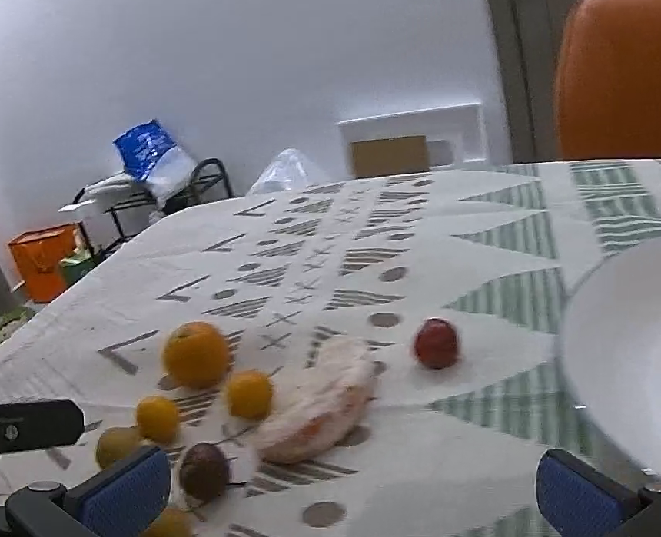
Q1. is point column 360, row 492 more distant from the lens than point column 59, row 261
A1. no

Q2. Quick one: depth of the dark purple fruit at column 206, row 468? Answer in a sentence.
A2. The camera is 23.4 centimetres from the dark purple fruit at column 206, row 468.

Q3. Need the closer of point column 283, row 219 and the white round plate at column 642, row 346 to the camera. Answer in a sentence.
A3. I'd say the white round plate at column 642, row 346.

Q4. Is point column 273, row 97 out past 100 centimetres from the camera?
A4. yes

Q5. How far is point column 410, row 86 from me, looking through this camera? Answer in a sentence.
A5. It's about 169.7 centimetres away.

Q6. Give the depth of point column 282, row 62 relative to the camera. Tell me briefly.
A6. Roughly 178.7 centimetres.

